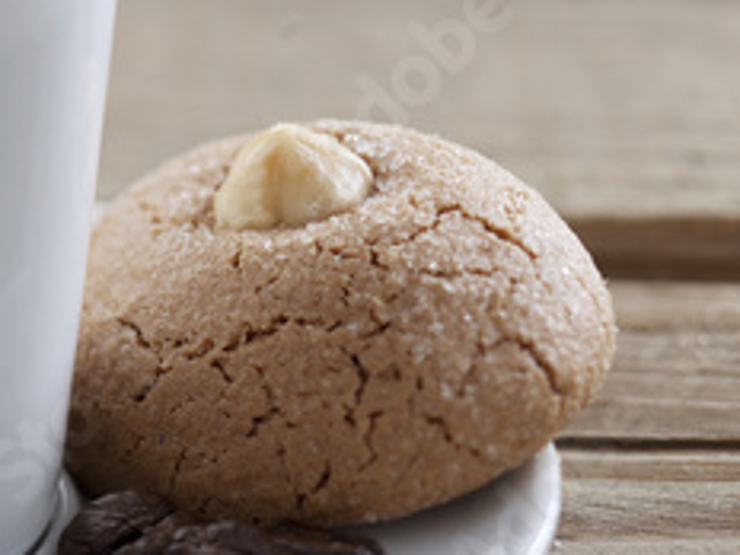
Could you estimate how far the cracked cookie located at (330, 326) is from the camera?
roughly 26.9 centimetres
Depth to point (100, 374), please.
roughly 28.2 centimetres
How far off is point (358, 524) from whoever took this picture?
roughly 27.1 centimetres
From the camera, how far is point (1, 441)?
roughly 27.0 centimetres
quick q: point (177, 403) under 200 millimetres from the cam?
nope
